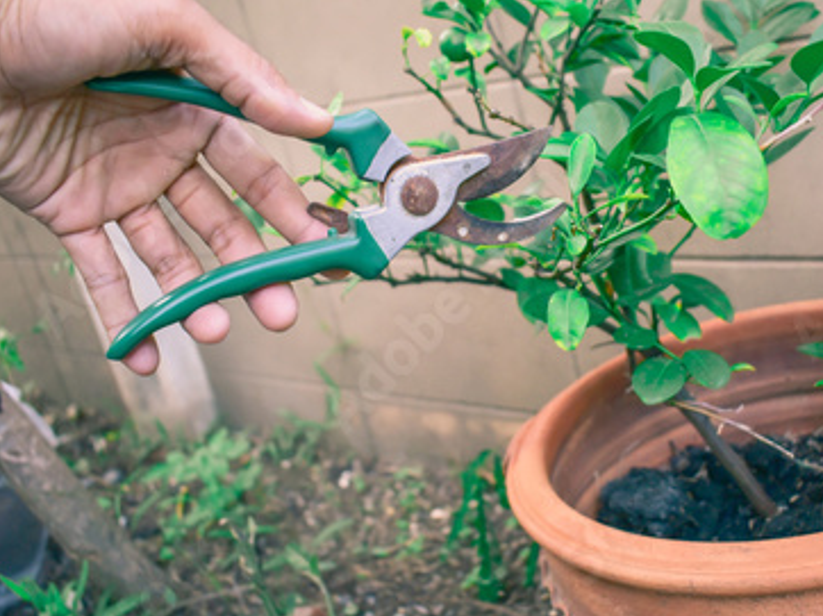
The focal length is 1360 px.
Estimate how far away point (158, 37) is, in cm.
57.0
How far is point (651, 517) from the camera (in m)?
0.620
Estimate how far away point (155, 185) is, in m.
0.665
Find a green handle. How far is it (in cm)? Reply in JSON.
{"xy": [192, 92], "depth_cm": 57.8}
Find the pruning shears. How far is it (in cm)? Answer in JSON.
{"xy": [351, 230], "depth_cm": 58.4}
